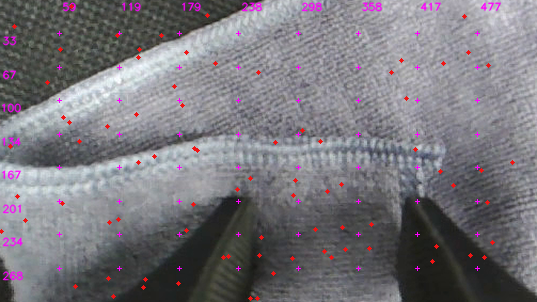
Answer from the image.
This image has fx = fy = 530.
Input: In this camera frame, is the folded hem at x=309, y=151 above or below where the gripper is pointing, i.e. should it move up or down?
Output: up
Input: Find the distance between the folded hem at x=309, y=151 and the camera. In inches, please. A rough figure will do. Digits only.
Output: 5
